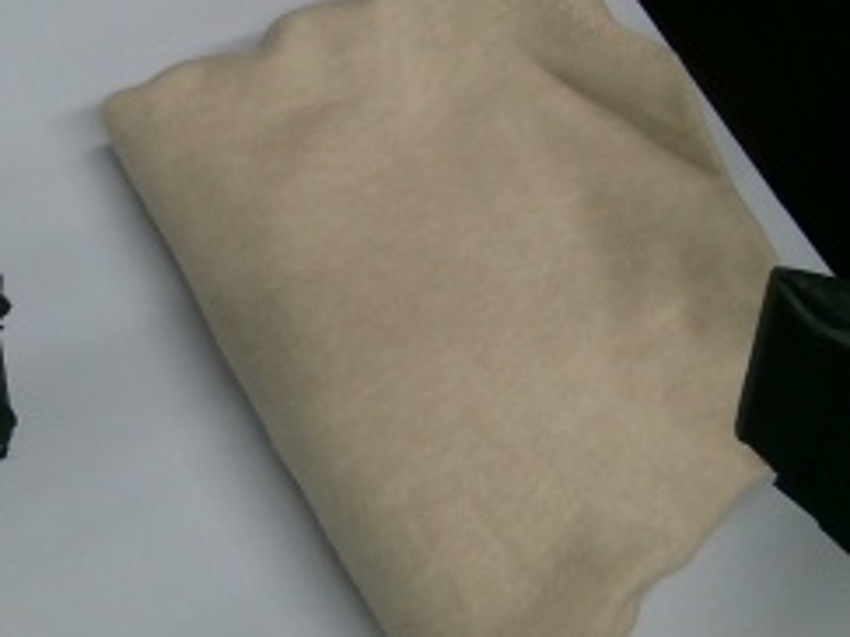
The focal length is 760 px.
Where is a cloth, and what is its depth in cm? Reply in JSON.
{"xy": [463, 232], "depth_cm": 26.4}
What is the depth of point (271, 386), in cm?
23.2
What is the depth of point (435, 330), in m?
0.244
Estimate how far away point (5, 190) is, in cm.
25.2
